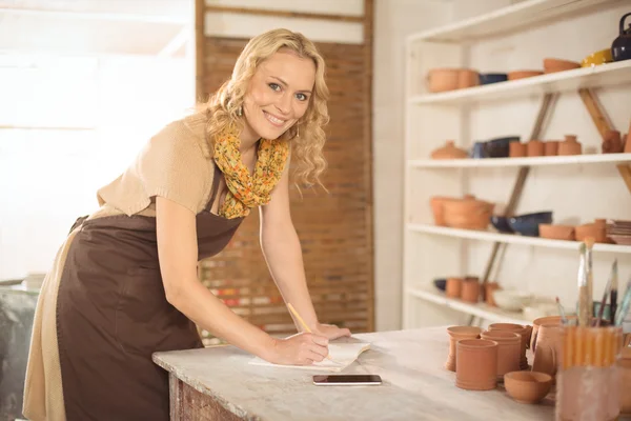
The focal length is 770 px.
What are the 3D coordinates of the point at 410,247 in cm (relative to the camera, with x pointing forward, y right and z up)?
(481, 60, -23)

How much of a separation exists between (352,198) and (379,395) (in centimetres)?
352

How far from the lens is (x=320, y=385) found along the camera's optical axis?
165 centimetres

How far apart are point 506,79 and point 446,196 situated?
914mm

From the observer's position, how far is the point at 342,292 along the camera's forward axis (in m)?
5.01

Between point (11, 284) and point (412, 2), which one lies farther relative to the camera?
point (412, 2)

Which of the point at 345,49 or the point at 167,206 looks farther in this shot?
the point at 345,49

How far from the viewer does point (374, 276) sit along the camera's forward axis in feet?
17.0

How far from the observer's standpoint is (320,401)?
1.53 meters

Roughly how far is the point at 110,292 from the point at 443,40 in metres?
3.33

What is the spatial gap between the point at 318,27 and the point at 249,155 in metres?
2.84

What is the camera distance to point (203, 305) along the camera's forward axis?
1.88 m

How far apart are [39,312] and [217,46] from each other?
2845mm

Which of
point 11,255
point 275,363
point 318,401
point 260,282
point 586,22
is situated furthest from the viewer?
point 11,255

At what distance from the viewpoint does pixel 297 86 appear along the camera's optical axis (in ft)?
6.97

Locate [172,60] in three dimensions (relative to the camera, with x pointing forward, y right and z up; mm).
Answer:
(6711, -1248, 1312)

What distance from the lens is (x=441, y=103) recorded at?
4812 mm

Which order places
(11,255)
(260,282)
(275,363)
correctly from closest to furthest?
(275,363) → (260,282) → (11,255)

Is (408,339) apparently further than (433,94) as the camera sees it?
No

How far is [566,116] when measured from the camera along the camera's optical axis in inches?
162

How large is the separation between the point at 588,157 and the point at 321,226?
1939 mm

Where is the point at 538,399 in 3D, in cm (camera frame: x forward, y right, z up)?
(152, 44, -37)

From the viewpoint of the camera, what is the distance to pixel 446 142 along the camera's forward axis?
4664 millimetres
